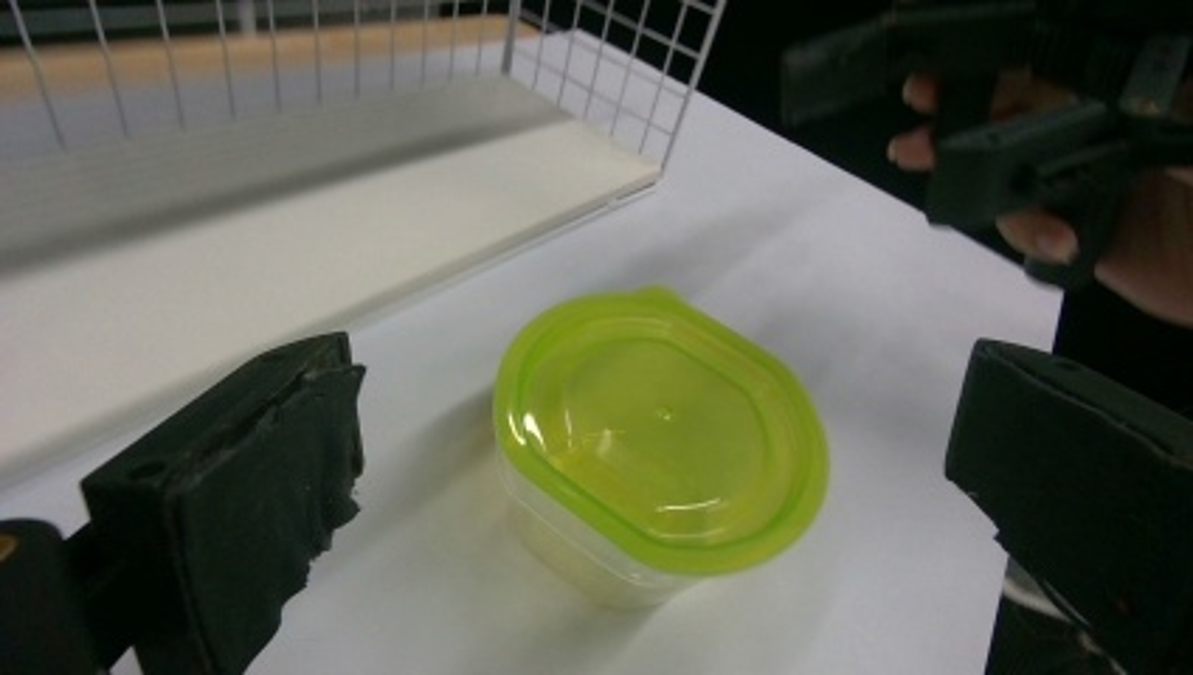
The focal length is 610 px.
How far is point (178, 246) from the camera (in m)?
0.25
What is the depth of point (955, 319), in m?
0.40
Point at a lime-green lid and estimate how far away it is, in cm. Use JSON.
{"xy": [656, 420], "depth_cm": 19.3}
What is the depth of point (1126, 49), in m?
0.17
